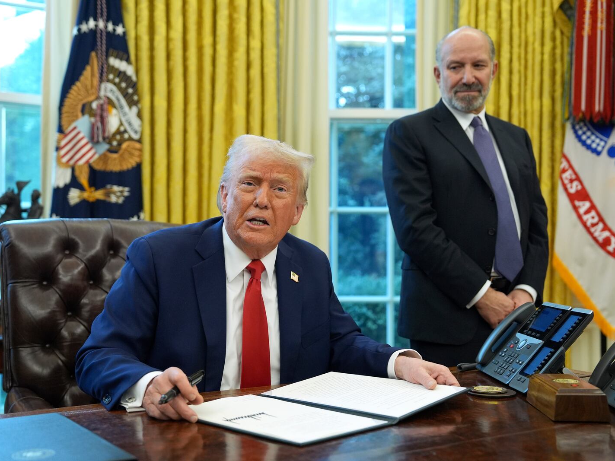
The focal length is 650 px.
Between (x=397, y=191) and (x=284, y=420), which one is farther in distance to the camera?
(x=397, y=191)

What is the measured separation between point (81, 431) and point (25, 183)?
241 cm

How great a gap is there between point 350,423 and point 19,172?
290cm

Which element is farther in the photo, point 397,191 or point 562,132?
point 562,132

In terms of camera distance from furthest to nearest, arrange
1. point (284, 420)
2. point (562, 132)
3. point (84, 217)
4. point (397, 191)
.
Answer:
point (562, 132) → point (84, 217) → point (397, 191) → point (284, 420)

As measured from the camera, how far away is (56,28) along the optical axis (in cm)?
335

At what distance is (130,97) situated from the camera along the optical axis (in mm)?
3339

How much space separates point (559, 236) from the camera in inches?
144

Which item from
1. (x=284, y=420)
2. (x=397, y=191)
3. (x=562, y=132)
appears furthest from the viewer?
(x=562, y=132)

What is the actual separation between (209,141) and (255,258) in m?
1.85

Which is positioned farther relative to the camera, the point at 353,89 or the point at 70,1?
the point at 353,89

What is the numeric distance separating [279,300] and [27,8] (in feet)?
8.58

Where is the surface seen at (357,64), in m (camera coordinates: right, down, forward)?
(0.31, -1.03, 3.98)

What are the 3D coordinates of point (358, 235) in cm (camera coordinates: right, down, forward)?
(32, 3, 400)

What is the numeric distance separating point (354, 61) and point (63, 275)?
8.25 feet

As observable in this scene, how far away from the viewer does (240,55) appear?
3502mm

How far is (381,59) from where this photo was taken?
4.00m

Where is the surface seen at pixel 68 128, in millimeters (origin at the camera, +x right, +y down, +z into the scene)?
(-1187, -507, 3216)

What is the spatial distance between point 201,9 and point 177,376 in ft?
9.00

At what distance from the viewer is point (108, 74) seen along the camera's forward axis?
3.30 metres

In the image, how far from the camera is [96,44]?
327cm

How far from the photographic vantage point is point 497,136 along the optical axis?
2.65 metres

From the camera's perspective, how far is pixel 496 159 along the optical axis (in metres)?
2.57
